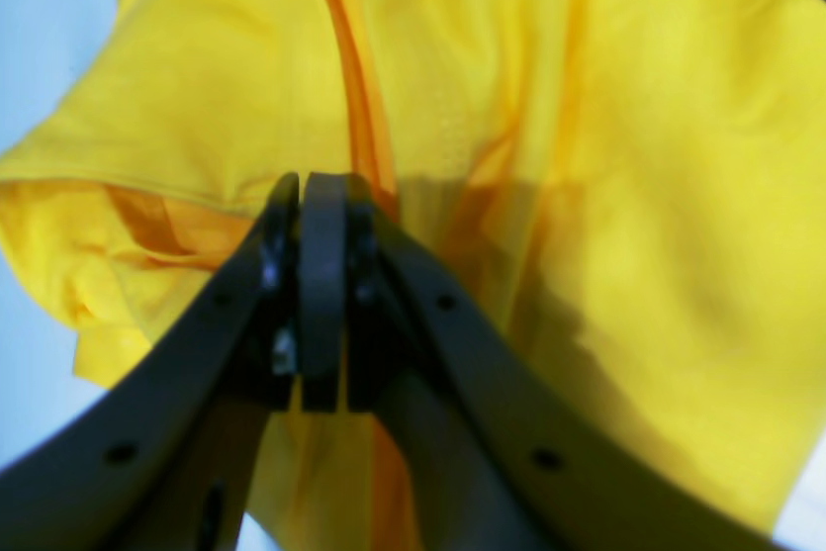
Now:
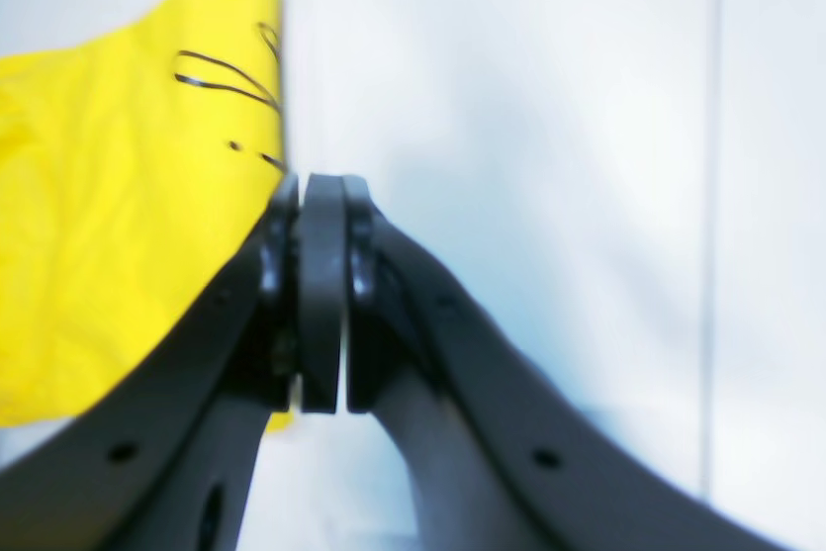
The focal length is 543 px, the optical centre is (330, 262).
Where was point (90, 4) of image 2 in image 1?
out of view
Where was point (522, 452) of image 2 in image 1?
on the gripper
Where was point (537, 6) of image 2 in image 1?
out of view
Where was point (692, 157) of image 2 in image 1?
out of view
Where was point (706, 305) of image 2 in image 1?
out of view
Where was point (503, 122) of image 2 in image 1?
out of view
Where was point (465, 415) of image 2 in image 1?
on the gripper
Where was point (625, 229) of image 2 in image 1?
out of view
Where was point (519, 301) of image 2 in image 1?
out of view
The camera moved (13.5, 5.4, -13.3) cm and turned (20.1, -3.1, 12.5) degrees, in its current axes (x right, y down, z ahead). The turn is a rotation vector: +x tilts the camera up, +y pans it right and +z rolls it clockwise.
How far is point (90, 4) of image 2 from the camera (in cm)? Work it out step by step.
Match in image 1: out of view, so can't triangulate
Depth by eye ~ 32.6 cm
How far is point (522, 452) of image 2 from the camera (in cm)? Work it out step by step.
Match in image 1: it moves with the camera, so can't triangulate
Depth by eye ~ 5.8 cm
